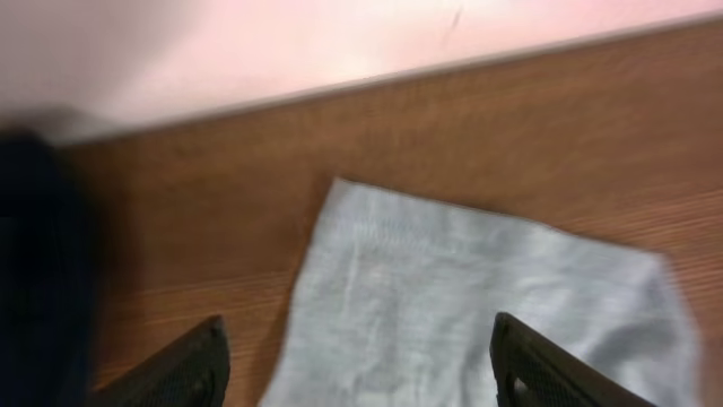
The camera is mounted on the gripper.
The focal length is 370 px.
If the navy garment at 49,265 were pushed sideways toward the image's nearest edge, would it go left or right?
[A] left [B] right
A

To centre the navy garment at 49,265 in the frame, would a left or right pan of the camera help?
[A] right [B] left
B

